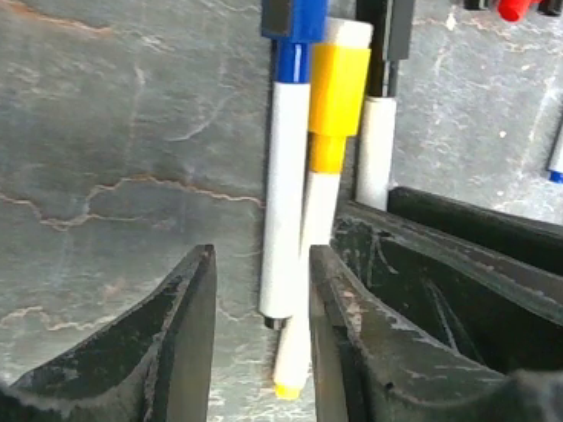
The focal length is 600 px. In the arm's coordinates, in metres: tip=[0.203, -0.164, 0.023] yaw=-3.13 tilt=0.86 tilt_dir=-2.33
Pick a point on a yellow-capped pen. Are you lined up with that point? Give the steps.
Yellow-capped pen: pixel (340, 64)
Spot straight below the gripper: (224, 241)
Error right in the picture ≈ 0.030 m
Error up in the picture ≈ 0.046 m
Picture right, in the arm's axes = (cos(yaw), sin(yaw)) = (cos(-3.13), sin(-3.13)) = (-1.000, -0.012)
Picture up, in the arm's axes = (-sin(yaw), cos(yaw)) = (0.012, -1.000)
Move = error right · picture right + error up · picture up = 0.030 · (-1.000, -0.012) + 0.046 · (0.012, -1.000) = (-0.029, -0.046) m
Goal = tip + move = (0.203, -0.164) + (-0.029, -0.046) = (0.174, -0.210) m
Distance to move = √((-0.029)² + (-0.046)²) = 0.054 m
Lined up (within 0.02 m)? 0.054 ≥ 0.02, so no
